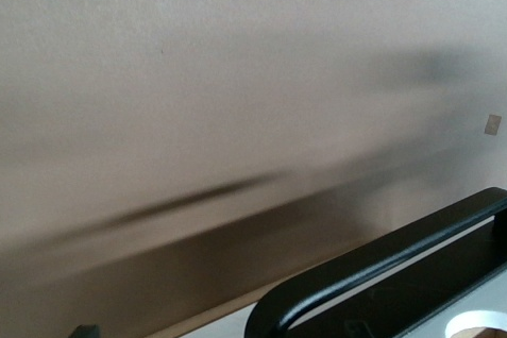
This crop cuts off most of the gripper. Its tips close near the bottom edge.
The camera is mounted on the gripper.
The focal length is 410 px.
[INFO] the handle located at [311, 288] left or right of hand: right
